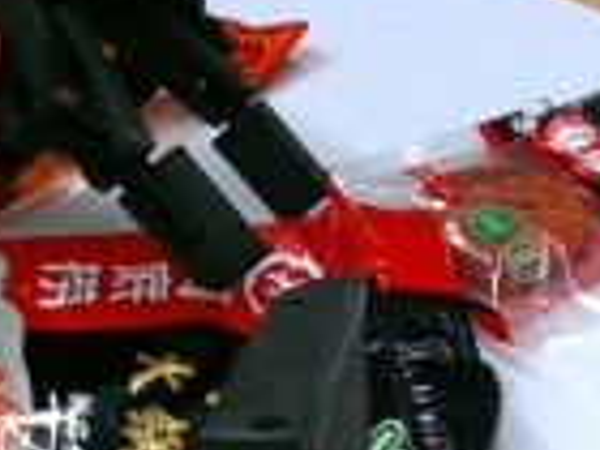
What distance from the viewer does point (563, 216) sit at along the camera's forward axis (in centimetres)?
32.6

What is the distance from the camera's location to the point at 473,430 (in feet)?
0.759

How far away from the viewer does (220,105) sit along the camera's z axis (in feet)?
1.062

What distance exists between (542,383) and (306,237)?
90mm

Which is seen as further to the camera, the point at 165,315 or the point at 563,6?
the point at 563,6

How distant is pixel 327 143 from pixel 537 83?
0.118 meters

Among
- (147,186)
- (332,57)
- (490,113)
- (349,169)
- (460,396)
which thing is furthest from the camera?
(332,57)

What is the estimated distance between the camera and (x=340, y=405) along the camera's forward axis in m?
0.082

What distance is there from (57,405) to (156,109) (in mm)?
203

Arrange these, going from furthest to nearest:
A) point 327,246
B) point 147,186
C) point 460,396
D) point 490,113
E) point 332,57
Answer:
point 332,57 > point 490,113 > point 327,246 > point 147,186 > point 460,396

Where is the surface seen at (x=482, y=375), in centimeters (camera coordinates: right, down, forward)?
(5.0, 4.1, 25.1)

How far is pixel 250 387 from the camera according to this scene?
0.079 m

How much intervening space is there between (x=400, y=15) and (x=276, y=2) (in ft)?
0.243

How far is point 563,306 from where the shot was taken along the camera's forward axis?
1.004 feet

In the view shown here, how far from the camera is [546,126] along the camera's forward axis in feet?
1.287

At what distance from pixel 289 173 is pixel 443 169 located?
0.219ft

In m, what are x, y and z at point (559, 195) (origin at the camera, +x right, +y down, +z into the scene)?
(0.096, -0.011, 0.336)

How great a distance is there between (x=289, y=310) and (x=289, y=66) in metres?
0.404

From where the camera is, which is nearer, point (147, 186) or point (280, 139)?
point (147, 186)

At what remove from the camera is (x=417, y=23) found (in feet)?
1.737

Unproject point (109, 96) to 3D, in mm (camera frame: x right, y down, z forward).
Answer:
(-49, -34, 261)

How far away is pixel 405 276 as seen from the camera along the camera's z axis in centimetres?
28.6
